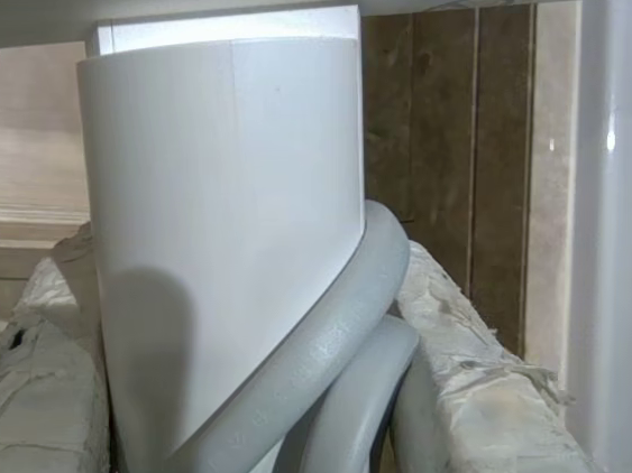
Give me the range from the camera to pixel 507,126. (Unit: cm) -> 58.0 cm
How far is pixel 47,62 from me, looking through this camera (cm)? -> 68.2 cm
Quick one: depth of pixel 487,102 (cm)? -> 60.7 cm
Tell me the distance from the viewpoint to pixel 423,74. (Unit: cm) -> 67.9 cm
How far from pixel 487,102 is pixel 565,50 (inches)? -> 2.5 in
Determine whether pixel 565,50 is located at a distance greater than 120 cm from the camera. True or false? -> false
